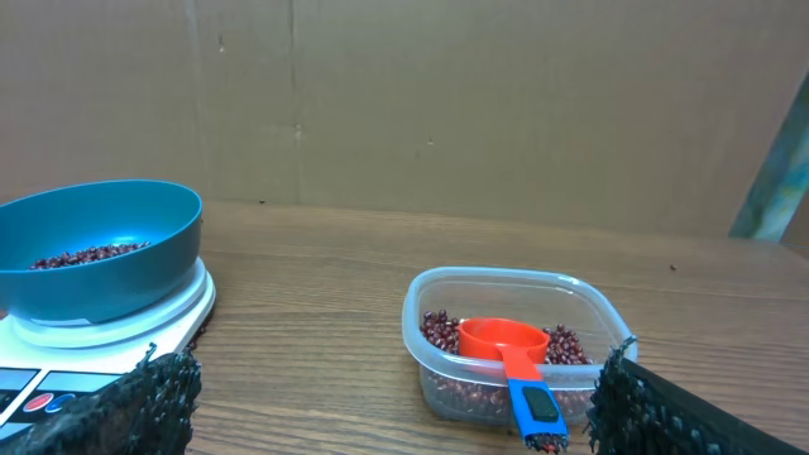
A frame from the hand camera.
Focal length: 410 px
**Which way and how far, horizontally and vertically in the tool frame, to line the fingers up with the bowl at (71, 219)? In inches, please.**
12.4 inches to the left; 3.3 inches down

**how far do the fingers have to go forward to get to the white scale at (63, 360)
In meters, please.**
0.158 meters

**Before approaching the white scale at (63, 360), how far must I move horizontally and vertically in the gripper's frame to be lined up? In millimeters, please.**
250 millimeters to the left; 145 millimeters down

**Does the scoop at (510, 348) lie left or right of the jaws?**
right

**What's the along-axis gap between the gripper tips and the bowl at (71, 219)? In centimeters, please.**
28.0 centimeters

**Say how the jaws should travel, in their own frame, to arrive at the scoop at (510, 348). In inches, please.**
2.8 inches to the right; 4.4 inches down; 5.5 inches forward

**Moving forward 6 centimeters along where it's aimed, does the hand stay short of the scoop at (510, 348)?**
yes

